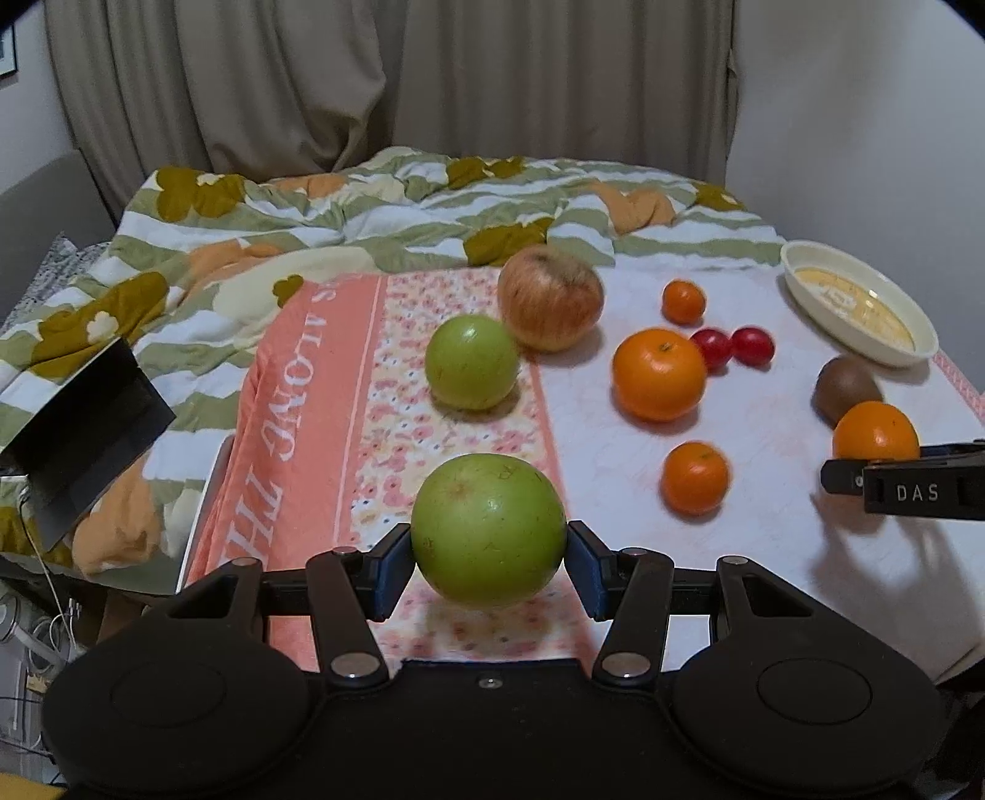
[request] Can you tell whether the green apple at (487, 517) is broader than 0.099m?
[reply] No.
